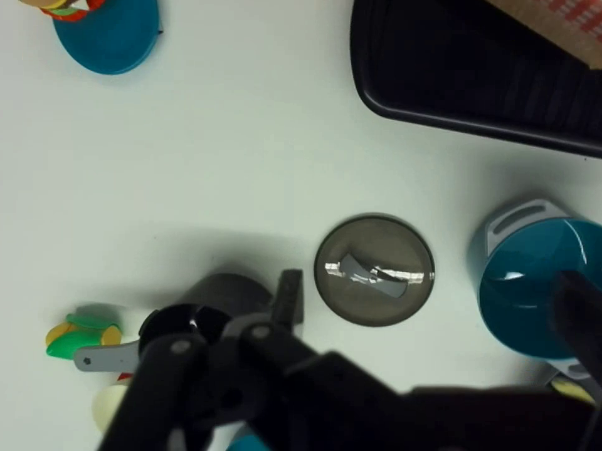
1. Need depth of the black tray near <496, 94> from the camera.
About 36cm
2. Need depth of pixel <124, 103> from the camera.
About 44cm
3. Need depth of pixel <268, 72> from the camera.
About 40cm
